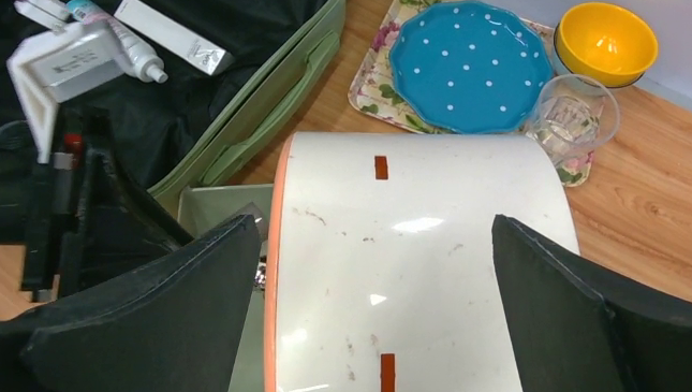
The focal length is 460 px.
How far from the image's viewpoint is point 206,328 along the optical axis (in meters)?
0.111

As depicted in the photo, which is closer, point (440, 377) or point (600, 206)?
point (440, 377)

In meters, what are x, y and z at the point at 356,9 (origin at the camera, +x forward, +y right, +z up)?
(0.613, 0.015, 0.254)

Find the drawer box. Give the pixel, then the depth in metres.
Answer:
(410, 240), 0.249 metres

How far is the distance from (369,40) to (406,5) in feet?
0.246

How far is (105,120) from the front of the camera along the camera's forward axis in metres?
0.287

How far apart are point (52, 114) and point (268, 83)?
240mm

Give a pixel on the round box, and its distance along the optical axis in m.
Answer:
(410, 273), 0.243 m

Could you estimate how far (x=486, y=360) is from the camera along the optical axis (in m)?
0.235

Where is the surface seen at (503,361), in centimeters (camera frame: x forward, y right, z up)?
(23.5, 8.1, -8.5)

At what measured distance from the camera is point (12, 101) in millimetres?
546

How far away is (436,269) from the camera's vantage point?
0.797ft

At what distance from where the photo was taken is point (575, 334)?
87 mm

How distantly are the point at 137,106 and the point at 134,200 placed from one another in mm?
271

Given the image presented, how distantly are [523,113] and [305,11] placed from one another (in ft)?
0.980

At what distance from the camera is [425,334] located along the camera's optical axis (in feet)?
0.775

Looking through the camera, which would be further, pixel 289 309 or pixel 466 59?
pixel 466 59

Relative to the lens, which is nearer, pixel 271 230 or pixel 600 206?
pixel 271 230

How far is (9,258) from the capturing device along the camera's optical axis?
20.26 inches
